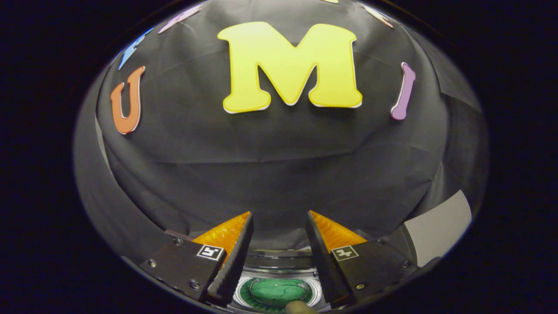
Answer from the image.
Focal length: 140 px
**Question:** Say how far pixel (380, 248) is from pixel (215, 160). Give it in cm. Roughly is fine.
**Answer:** around 47 centimetres

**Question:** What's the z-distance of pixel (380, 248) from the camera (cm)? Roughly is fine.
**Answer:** around 6 centimetres

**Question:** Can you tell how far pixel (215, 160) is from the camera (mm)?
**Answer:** around 429 millimetres

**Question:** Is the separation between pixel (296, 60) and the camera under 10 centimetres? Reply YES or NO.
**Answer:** NO

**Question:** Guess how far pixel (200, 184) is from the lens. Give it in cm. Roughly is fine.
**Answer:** around 48 centimetres

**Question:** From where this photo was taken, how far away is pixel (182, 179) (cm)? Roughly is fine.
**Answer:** around 46 centimetres

